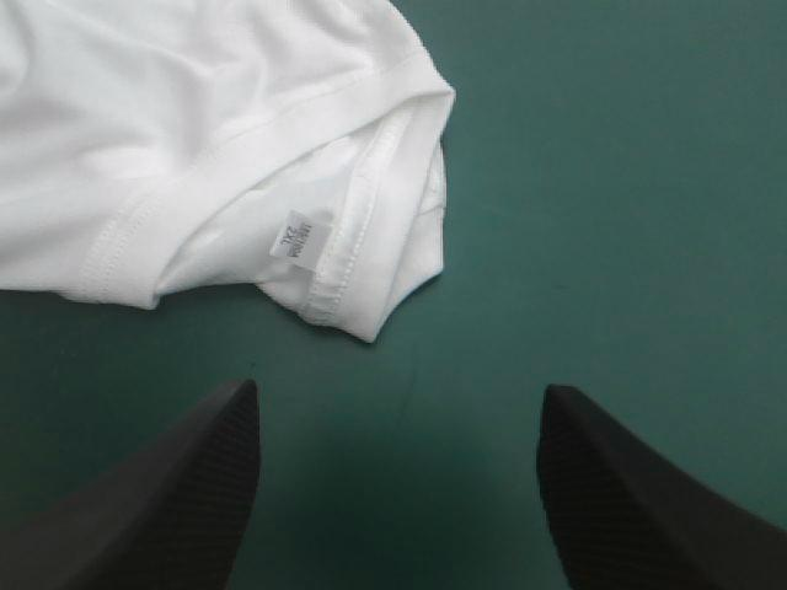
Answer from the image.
* **small size label (x, y):** (287, 236)
* **T-shirt position in the image:** (185, 122)
